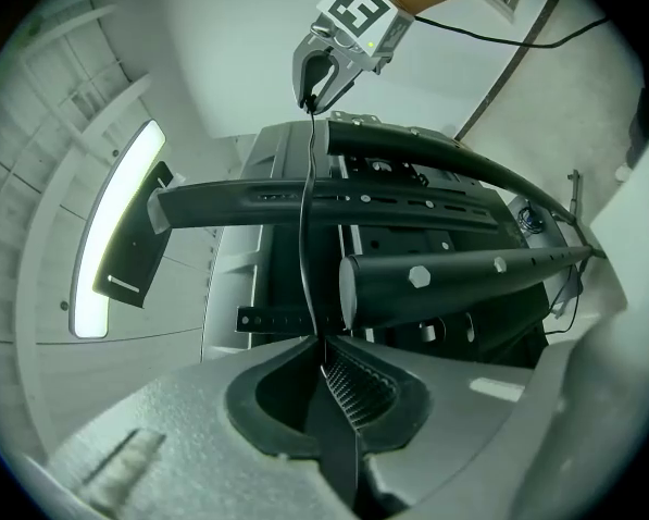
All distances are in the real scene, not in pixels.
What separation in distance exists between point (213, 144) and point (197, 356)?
2.164 metres

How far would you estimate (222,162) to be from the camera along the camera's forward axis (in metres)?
1.665

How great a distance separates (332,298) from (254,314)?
0.331 ft

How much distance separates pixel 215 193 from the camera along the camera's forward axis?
16.8cm

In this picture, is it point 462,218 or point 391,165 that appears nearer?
point 462,218

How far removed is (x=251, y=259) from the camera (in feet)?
0.836

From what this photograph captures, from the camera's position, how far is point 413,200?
0.622 feet

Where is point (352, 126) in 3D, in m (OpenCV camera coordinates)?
(0.039, -0.177, 0.181)

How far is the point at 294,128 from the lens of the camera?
0.460 meters

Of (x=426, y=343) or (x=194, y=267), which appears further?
(x=194, y=267)

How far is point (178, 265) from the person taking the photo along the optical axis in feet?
4.233

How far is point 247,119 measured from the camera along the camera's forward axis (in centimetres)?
97.7

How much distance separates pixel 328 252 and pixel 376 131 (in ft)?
0.618

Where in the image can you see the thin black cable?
(308, 212)

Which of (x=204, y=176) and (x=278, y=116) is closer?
(x=278, y=116)

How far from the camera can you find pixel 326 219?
170 millimetres

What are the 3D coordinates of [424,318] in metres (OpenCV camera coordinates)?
(0.067, 0.039, 0.097)

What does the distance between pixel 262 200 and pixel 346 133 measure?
0.463 ft
